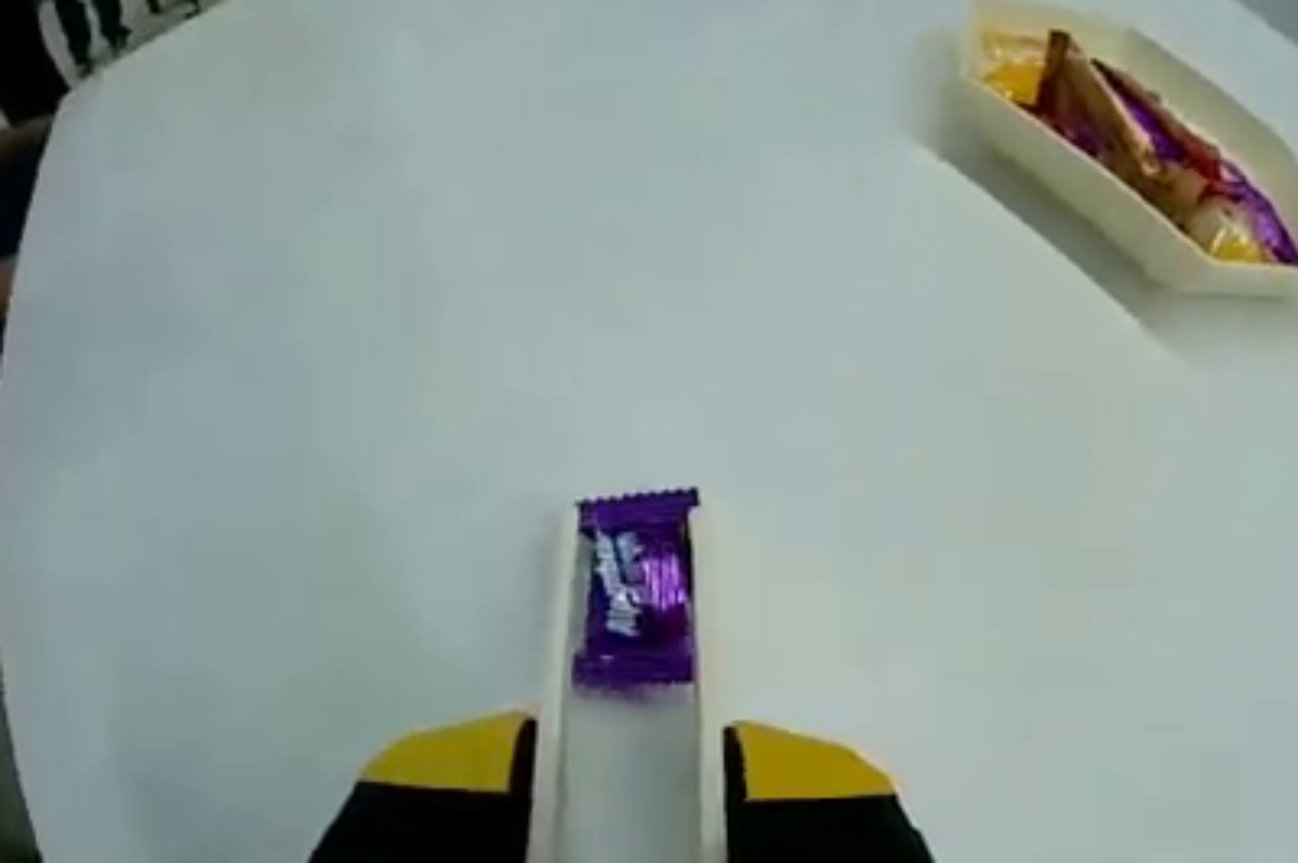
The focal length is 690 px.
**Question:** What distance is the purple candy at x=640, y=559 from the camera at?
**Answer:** Roughly 13.4 cm

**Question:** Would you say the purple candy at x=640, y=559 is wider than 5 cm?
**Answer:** No

